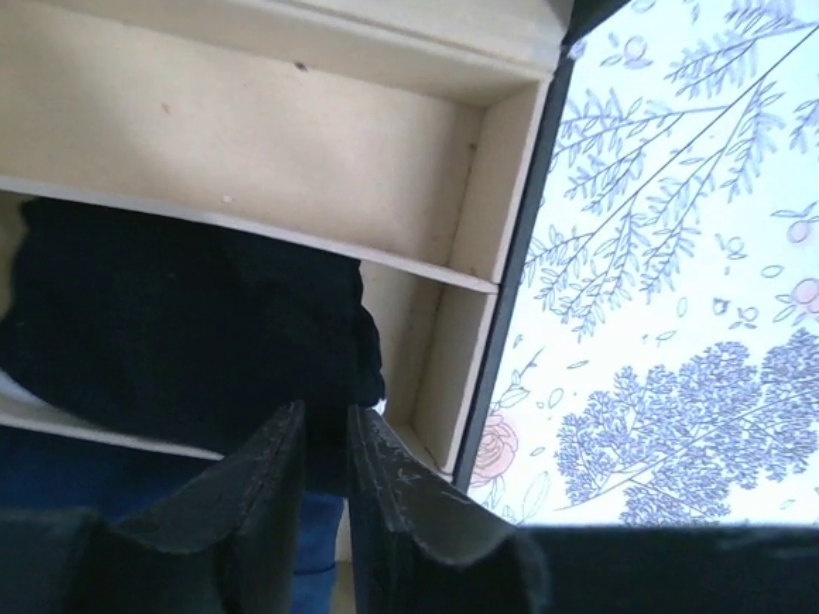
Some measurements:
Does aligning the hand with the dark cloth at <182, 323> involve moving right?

No.

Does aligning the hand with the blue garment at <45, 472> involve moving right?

No.

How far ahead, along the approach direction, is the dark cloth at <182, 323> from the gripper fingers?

About 0.027 m.

